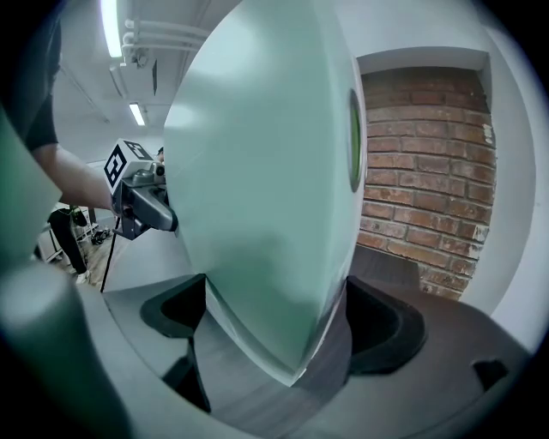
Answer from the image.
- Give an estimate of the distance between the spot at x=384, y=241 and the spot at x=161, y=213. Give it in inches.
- 24 inches.
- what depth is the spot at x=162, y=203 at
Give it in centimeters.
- 12 centimeters.
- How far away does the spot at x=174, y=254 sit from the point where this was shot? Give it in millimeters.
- 364 millimeters.
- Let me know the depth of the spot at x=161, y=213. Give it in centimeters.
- 12 centimeters.
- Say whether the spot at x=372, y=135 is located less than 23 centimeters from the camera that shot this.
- No.
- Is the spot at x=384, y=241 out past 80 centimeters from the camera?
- No.
